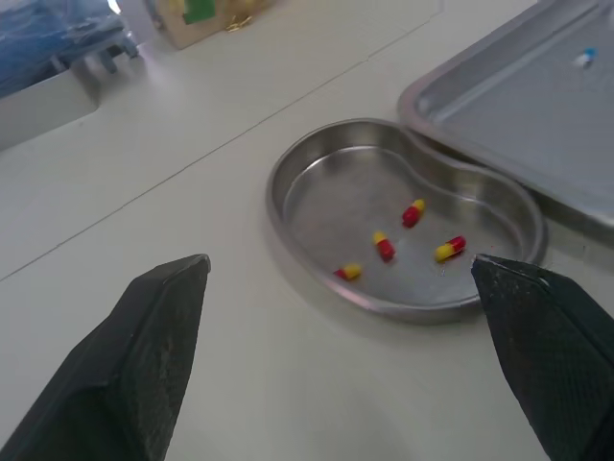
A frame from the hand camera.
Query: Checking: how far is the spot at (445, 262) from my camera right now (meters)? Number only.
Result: 0.218
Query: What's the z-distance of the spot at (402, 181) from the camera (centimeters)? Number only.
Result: 26.6
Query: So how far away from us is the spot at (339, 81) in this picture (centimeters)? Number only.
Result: 39.7
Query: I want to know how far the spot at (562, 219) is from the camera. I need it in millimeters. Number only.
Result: 206
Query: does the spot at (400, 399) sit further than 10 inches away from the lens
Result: no
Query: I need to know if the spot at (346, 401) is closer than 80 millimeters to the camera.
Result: no
